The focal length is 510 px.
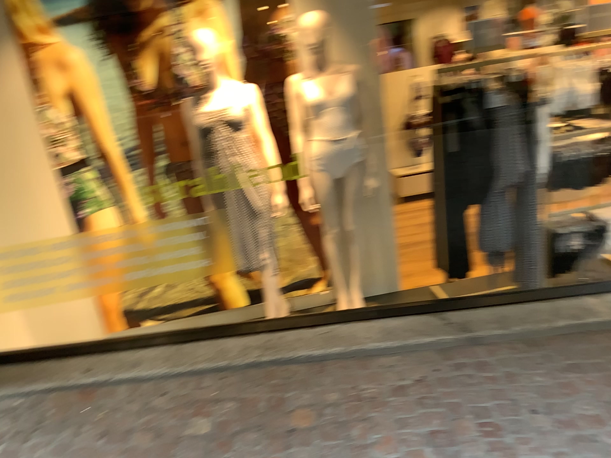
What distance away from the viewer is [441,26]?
8.87 feet

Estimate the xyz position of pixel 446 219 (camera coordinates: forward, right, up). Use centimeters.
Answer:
(289, 83, 6)

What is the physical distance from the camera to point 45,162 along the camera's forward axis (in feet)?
9.65

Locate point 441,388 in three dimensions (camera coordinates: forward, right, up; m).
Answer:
(2.19, 0.61, -0.69)

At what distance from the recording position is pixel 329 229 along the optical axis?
10.4 feet

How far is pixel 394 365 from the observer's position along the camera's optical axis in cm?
238

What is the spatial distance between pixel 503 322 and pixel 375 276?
1.91m

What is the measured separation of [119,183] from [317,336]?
1.33m

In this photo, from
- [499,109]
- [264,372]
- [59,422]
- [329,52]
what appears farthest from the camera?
[329,52]

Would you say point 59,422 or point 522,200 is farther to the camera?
point 522,200

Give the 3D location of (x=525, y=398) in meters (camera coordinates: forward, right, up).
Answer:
(2.11, 0.94, -0.71)

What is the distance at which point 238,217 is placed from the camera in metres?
2.93

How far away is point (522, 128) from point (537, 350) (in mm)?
1195

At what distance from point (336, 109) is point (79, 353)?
6.14ft

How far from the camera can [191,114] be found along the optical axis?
2.68m

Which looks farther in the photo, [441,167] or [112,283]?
[441,167]

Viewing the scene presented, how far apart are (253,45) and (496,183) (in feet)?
5.16

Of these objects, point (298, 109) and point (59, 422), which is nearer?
point (59, 422)

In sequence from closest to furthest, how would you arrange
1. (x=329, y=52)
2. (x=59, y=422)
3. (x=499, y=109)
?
1. (x=59, y=422)
2. (x=499, y=109)
3. (x=329, y=52)

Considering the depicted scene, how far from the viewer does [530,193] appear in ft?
9.76

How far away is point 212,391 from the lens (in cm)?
227

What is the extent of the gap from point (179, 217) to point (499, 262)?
1986 mm

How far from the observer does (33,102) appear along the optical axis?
2832 mm
